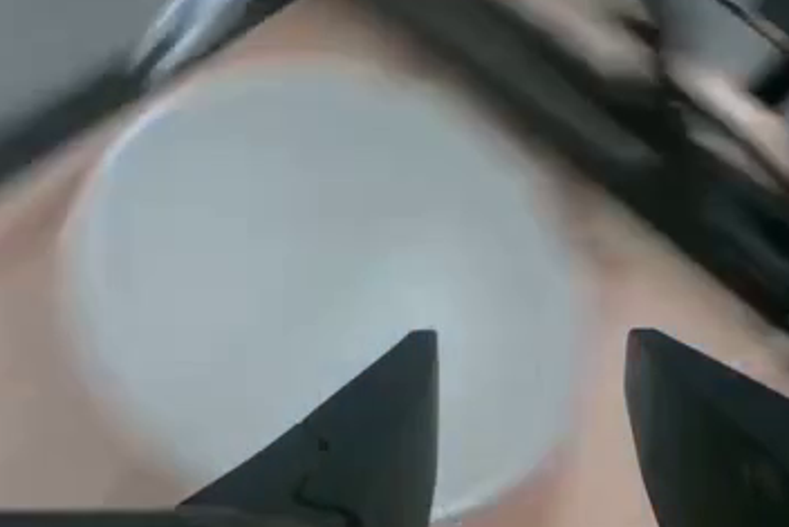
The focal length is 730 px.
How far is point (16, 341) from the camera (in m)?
0.226
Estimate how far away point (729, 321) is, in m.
0.378
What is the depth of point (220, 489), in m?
0.061
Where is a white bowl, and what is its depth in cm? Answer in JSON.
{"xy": [310, 218], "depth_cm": 26.4}
